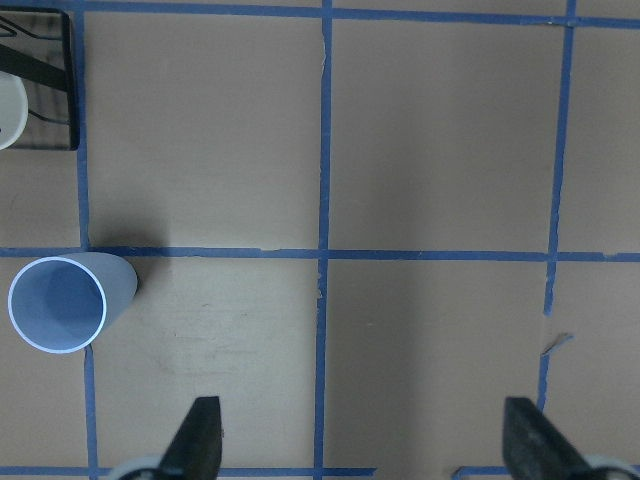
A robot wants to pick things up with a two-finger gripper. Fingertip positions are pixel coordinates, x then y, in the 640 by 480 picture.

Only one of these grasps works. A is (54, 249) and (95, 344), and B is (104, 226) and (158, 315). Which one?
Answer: A

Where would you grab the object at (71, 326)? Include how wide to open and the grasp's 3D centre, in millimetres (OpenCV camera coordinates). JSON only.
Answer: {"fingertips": [[49, 251], [98, 343]], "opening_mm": 90, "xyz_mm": [-217, 49, 405]}

